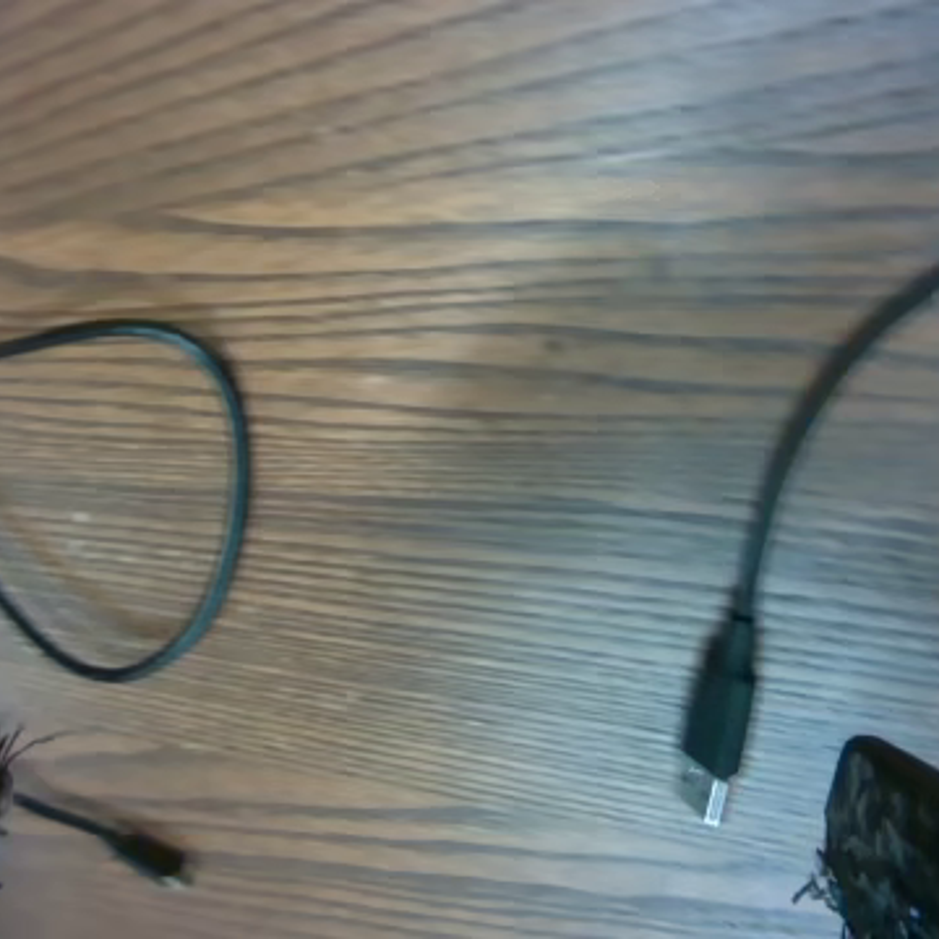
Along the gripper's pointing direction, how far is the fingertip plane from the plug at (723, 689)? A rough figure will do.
Roughly 8cm.
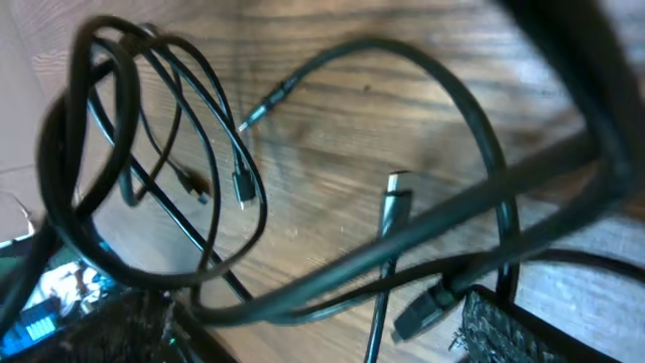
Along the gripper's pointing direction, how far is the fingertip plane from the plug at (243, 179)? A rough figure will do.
Roughly 12cm.
